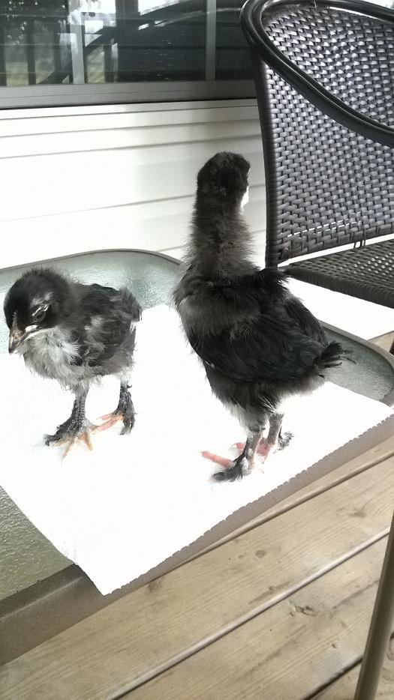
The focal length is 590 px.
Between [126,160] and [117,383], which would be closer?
[117,383]

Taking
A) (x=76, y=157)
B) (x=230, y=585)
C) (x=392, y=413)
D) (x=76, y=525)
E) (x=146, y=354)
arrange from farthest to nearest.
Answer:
(x=76, y=157) → (x=230, y=585) → (x=146, y=354) → (x=392, y=413) → (x=76, y=525)

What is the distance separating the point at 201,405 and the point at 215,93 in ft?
4.05

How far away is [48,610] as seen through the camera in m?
0.54

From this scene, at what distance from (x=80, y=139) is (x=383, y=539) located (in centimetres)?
132

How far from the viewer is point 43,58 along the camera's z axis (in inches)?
61.0

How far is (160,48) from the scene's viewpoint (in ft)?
5.68

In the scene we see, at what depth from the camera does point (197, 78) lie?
1.81 metres

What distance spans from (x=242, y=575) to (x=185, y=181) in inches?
45.3

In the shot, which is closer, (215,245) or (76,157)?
(215,245)

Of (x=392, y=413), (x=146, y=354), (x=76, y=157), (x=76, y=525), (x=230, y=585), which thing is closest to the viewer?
(x=76, y=525)

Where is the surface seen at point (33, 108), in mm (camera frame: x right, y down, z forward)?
(-422, -624, 1520)

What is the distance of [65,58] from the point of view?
62.5 inches

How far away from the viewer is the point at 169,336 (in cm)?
115

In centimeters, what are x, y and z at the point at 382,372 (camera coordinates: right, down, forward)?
(32, 4, 100)

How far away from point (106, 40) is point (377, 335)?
1.63 m

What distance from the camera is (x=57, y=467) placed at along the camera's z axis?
0.77 meters

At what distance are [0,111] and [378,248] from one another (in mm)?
1002

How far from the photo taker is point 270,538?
1.48 m

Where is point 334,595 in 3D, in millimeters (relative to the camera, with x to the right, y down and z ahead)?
(311, 557, 1335)

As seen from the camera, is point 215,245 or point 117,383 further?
point 117,383

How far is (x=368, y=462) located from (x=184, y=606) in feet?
2.52

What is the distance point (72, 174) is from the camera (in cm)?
163
